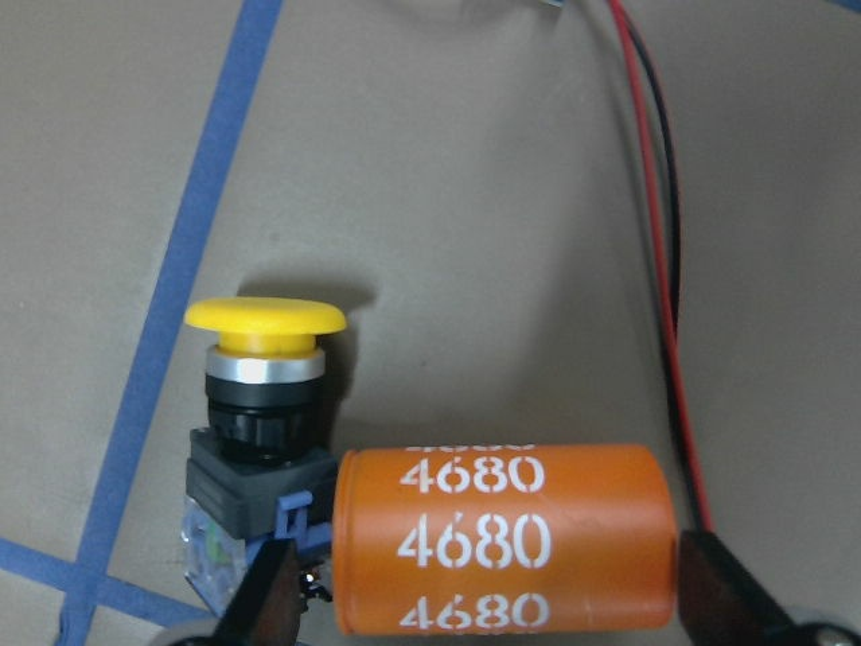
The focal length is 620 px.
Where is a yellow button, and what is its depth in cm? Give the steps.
Position in the image: (256, 326)
Opposite edges: (187, 323), (340, 329)
Span in pixels = sqrt((340 - 187)^2 + (329 - 323)^2) = 153 px
Real span: about 3.7 cm
Distance from the camera = focal length * real span / span in pixels = 620 * 3.7 / 153 = 15.0 cm
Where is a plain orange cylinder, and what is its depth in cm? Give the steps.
Position in the image: (459, 539)
Opposite edges: (332, 542), (675, 537)
Span in pixels = sqrt((675 - 332)^2 + (542 - 537)^2) = 343 px
Real span: about 8.0 cm
Distance from the camera = focal length * real span / span in pixels = 620 * 8.0 / 343 = 14.5 cm
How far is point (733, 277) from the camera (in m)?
0.180
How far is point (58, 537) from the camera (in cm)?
19.0
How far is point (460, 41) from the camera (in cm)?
17.1
